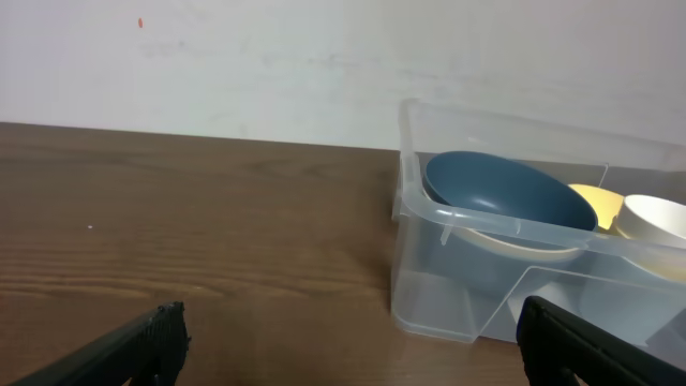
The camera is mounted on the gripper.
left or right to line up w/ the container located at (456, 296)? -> right
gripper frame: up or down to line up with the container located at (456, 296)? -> down
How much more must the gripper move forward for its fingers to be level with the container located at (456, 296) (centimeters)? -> 14
